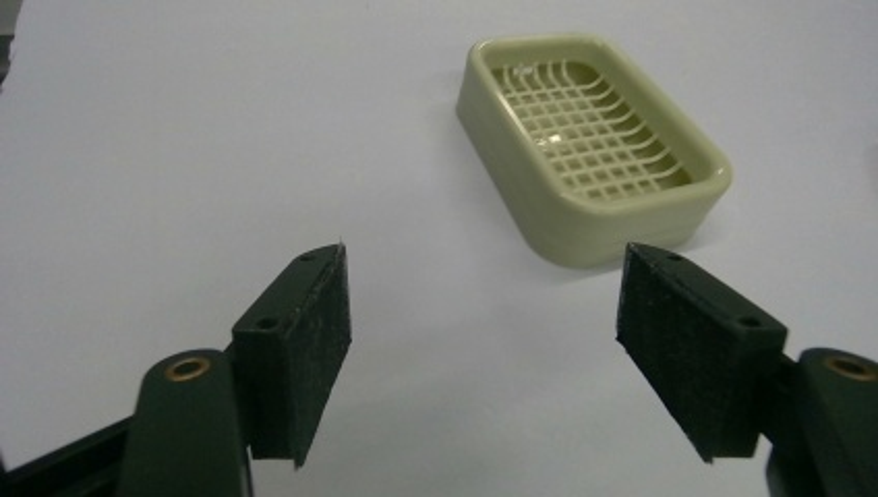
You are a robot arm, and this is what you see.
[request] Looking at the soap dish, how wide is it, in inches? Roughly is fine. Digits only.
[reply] 5
